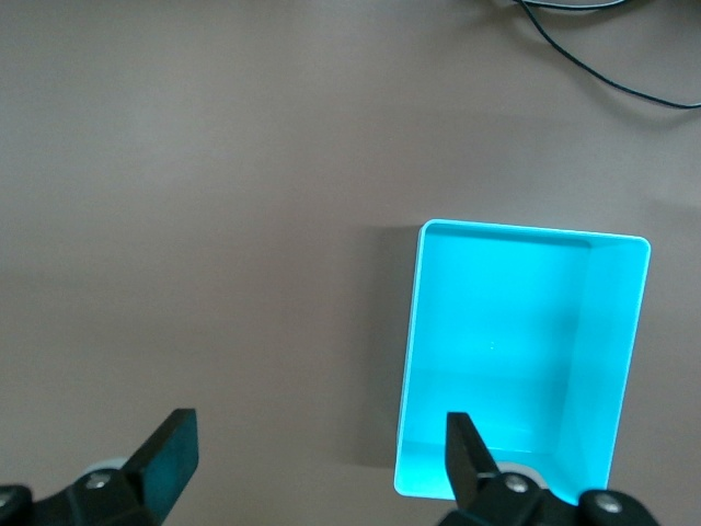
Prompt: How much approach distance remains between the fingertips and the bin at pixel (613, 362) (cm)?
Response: 30.5 cm

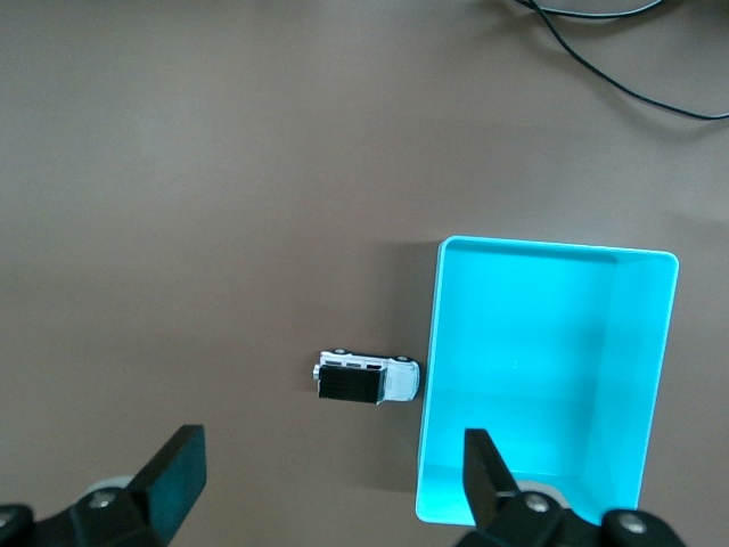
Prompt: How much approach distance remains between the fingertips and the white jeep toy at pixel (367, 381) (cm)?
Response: 35.0 cm

